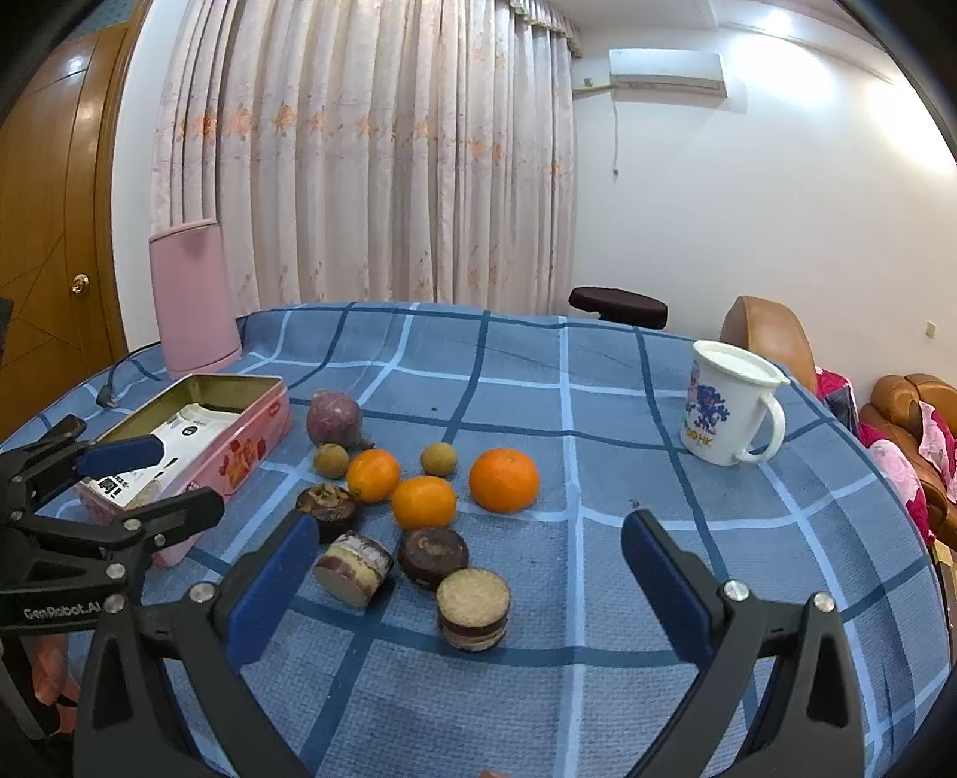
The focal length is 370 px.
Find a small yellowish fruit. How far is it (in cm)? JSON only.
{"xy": [440, 458], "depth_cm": 26.5}
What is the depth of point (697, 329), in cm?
208.2
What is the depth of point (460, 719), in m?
0.117
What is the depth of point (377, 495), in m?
0.230
